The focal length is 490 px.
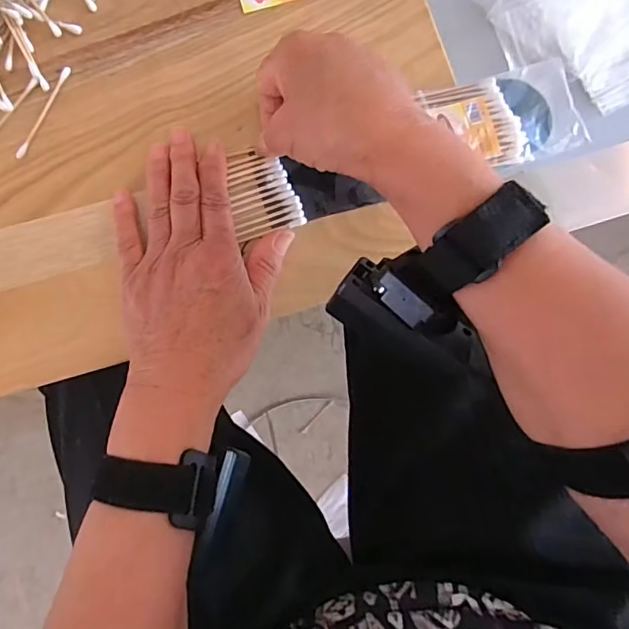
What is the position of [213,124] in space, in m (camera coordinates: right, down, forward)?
(-0.069, -0.129, 0.310)

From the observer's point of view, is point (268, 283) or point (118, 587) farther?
point (268, 283)

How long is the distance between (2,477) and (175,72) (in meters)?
0.777

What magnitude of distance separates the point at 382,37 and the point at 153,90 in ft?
0.524

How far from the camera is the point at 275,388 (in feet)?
2.753

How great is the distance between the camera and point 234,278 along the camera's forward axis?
0.282 m

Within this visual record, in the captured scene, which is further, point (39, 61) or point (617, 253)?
point (617, 253)

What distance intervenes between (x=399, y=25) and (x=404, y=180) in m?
0.168

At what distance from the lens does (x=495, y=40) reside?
373 millimetres

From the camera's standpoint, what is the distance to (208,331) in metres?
0.272

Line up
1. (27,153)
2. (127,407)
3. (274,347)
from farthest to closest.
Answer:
(274,347)
(27,153)
(127,407)

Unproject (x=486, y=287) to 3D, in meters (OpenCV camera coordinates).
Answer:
(0.070, -0.014, 0.228)

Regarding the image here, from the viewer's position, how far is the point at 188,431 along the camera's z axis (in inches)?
10.27

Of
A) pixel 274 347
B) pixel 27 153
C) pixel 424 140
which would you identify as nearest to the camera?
pixel 424 140

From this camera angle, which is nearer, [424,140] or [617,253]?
[424,140]

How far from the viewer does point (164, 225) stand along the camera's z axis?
28.9cm

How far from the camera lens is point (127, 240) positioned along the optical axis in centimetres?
29.1

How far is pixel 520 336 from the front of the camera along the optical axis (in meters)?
0.225

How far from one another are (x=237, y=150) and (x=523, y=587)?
0.299 m

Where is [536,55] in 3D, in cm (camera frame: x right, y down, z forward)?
(16.2, -19.6, 37.6)

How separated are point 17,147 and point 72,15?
0.324ft

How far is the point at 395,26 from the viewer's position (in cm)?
32.3

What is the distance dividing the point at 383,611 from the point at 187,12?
0.381 m
